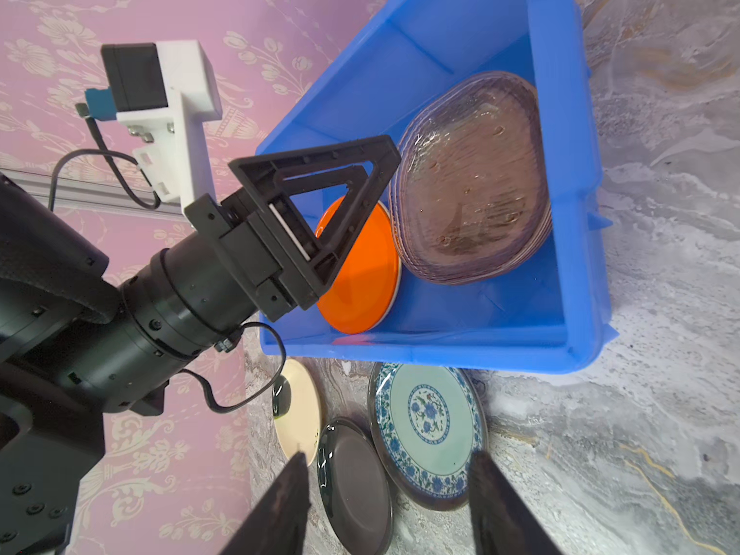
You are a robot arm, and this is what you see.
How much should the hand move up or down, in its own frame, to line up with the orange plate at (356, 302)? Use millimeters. Down 100 mm.
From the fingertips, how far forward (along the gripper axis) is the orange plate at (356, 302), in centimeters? Around 27.3 cm.
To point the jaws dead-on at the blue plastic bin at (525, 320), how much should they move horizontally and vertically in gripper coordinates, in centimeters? Right 10.9 cm; down 5.0 cm.
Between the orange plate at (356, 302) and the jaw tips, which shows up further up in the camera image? The orange plate at (356, 302).
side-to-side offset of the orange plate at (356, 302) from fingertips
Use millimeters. Left 35 mm.
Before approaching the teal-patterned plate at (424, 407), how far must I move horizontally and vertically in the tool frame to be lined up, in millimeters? Right 39 mm; down 165 mm.
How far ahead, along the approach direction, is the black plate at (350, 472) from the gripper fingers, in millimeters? Around 210 mm.
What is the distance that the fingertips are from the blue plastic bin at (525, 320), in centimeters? Around 19.8 cm.
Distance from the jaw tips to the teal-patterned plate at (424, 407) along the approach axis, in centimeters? Around 18.5 cm.
